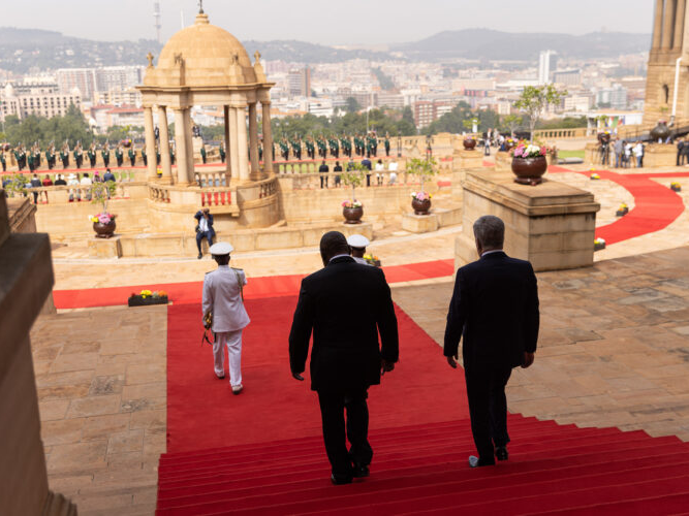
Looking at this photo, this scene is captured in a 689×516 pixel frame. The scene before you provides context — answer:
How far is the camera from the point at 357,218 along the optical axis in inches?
963

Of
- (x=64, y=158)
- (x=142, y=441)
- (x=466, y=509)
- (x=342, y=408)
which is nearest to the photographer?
(x=466, y=509)

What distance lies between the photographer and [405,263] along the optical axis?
20267 millimetres

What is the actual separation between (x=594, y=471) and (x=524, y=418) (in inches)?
97.9

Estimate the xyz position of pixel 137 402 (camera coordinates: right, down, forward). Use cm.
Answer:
(-225, 158, 820)

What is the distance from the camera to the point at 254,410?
8179mm

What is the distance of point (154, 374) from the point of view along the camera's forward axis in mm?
9116

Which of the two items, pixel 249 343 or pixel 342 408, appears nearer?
pixel 342 408

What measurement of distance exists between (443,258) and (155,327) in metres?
11.3

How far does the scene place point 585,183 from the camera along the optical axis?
30366 mm

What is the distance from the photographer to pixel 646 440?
6.02 metres

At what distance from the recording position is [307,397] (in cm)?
852

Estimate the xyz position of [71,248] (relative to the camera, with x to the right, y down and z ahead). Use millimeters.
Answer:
(-8905, -321, 24541)

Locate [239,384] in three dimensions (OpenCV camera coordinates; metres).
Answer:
(-1.21, 1.45, 8.63)

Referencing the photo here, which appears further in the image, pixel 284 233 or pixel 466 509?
pixel 284 233

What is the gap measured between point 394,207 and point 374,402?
80.4 ft

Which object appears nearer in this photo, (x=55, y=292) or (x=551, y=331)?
(x=551, y=331)

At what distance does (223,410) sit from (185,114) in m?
19.5

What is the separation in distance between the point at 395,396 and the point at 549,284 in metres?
4.62

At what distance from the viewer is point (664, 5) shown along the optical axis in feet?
187

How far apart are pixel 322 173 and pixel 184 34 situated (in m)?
8.64

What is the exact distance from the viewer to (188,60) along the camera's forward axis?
26199 millimetres

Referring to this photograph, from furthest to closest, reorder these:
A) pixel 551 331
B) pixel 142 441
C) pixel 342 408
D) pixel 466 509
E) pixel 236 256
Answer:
pixel 236 256
pixel 551 331
pixel 142 441
pixel 342 408
pixel 466 509
